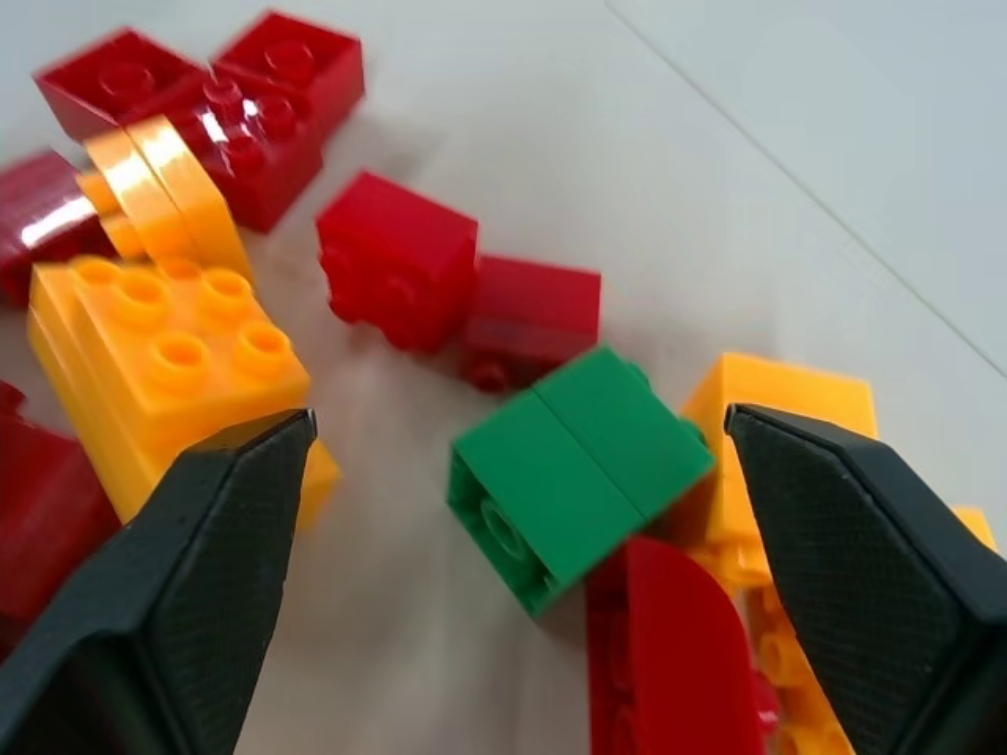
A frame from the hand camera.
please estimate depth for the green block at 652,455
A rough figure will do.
Around 0.11 m.
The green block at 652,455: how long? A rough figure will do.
Around 0.03 m.
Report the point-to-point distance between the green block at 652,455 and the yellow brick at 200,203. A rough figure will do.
Around 0.10 m.
